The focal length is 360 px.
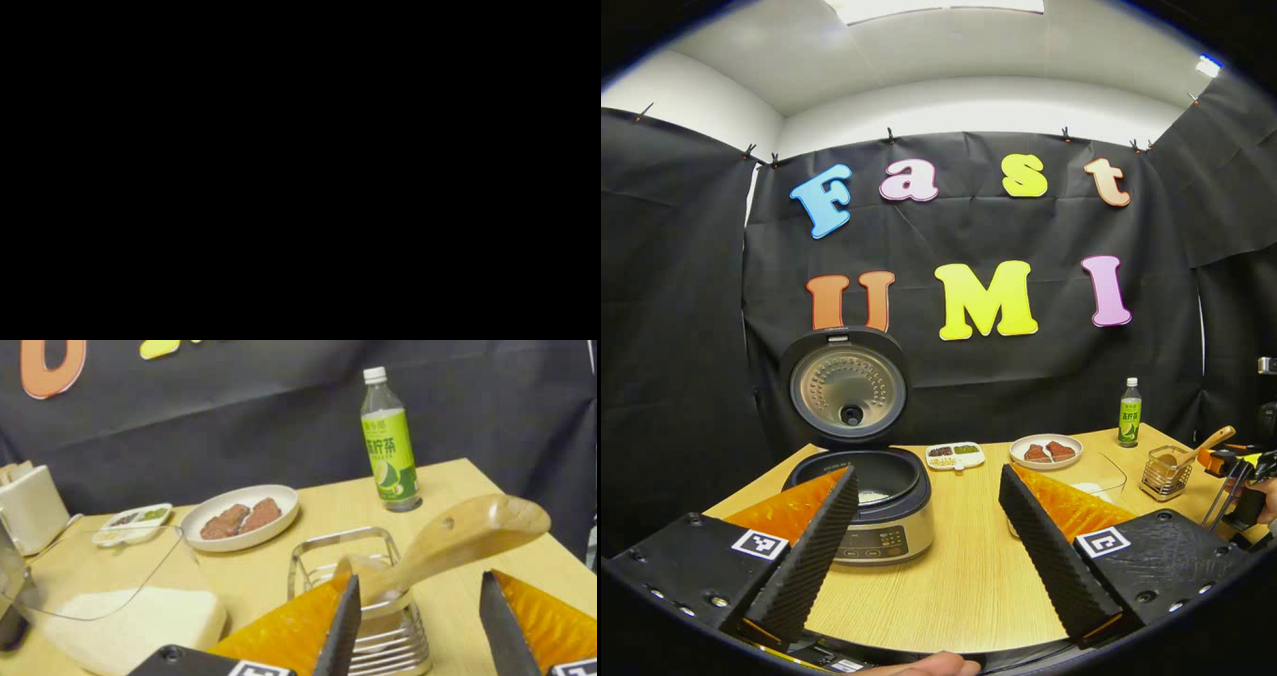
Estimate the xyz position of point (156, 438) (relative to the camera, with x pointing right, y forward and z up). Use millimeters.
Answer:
(-354, 801, 166)

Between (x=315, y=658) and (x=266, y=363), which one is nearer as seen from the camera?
(x=315, y=658)

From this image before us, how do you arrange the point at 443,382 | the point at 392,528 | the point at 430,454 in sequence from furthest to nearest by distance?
1. the point at 430,454
2. the point at 443,382
3. the point at 392,528

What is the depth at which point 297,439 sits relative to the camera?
782mm

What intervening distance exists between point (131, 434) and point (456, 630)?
2.720ft

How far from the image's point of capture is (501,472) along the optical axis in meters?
0.71

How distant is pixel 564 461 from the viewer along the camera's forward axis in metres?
0.66

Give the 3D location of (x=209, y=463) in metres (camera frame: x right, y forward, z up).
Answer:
(-0.216, 0.821, 0.108)

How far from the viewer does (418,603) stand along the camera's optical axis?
0.909 ft

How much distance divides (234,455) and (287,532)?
0.38 m

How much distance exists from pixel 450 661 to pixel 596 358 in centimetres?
79.7

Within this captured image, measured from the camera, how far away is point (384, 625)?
0.637 feet

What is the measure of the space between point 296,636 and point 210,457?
2.479 ft

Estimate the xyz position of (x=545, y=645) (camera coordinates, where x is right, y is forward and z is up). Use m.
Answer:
(0.065, 0.078, -0.051)

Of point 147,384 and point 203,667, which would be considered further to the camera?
point 147,384

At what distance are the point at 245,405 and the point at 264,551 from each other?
441 mm

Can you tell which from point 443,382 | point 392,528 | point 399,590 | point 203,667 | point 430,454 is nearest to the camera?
point 203,667

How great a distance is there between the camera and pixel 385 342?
652 mm

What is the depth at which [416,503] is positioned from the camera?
468 mm

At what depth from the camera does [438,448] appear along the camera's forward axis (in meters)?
0.72

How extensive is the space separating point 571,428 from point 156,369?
39.59 inches

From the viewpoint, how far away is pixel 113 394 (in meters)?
0.77
